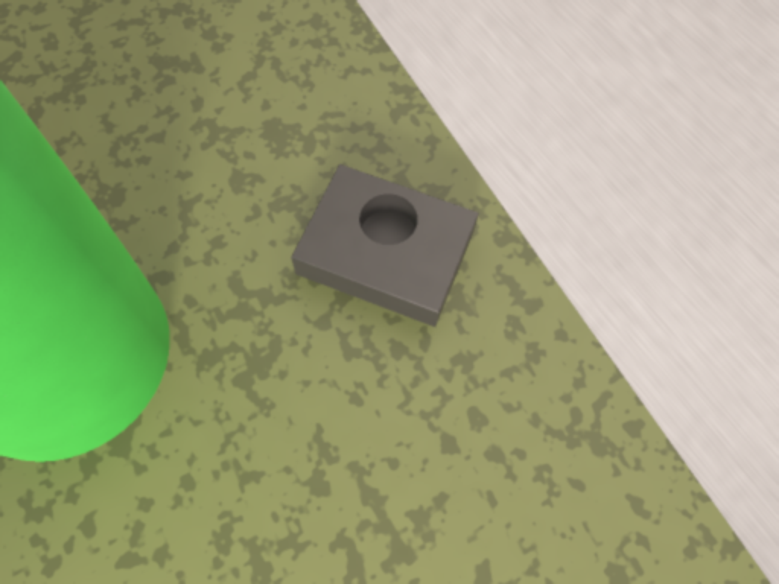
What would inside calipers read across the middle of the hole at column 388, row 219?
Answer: 2.8 cm.
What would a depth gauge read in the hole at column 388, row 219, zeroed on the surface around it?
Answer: 1.5 cm.
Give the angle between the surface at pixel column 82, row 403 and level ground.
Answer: 88°.
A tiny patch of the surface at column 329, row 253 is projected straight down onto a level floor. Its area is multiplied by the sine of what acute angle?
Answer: 90°.
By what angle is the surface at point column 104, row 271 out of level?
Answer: 89°.
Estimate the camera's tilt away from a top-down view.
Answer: 23°.
